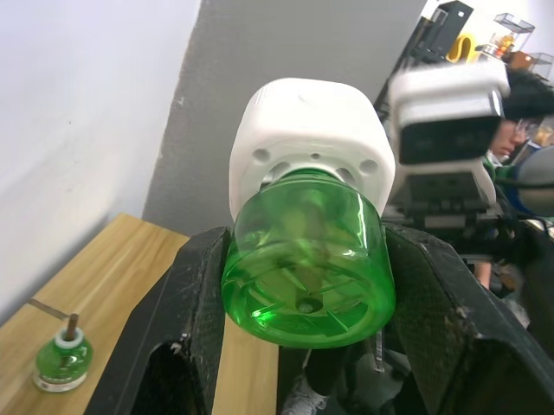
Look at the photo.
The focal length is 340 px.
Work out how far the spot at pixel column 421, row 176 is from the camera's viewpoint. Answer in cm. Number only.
17.4
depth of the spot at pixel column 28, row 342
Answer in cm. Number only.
32.5
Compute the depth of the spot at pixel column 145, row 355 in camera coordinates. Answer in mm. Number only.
57
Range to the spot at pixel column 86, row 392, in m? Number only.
0.306
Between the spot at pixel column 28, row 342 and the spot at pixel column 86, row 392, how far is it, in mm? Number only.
77
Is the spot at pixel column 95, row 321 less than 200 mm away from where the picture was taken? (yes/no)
no
